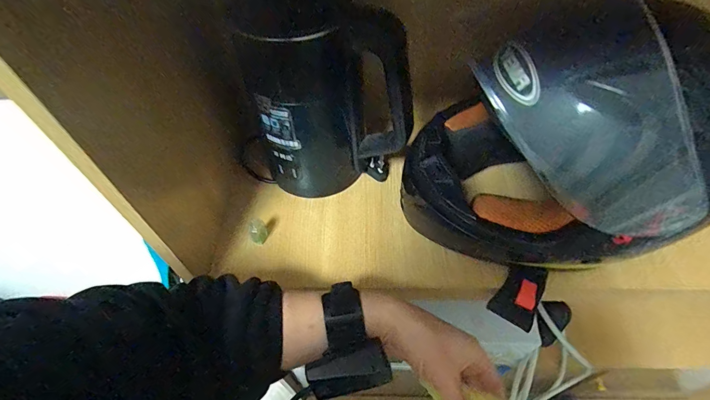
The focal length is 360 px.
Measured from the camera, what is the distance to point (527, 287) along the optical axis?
1.319 ft

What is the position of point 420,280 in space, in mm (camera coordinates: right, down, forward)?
(78, 95, 424)

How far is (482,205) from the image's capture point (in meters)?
0.369

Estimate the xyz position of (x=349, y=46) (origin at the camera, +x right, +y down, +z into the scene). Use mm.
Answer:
(-6, -160, 372)

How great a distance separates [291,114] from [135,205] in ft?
0.869

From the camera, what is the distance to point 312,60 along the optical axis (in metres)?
0.364

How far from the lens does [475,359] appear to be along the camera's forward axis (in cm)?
32.1

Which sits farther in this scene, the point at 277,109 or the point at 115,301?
the point at 277,109

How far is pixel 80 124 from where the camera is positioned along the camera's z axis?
0.355 meters

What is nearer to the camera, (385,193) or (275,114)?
(275,114)

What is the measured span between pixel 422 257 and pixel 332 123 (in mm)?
198

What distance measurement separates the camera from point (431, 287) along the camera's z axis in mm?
421

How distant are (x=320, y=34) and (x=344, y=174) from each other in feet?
0.647

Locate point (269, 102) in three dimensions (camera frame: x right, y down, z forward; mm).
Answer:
(-93, -106, 390)

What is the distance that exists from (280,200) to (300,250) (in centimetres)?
8.9

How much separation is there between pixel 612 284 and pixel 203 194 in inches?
21.14

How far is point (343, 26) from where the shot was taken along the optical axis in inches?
13.78

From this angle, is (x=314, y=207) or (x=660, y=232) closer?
(x=660, y=232)

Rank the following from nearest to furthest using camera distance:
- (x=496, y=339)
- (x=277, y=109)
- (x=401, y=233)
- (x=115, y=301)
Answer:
(x=115, y=301) → (x=277, y=109) → (x=401, y=233) → (x=496, y=339)

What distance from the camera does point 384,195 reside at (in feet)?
1.654

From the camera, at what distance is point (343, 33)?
35.6cm

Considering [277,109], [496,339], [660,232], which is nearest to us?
[660,232]

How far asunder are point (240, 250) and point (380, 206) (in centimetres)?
19.2
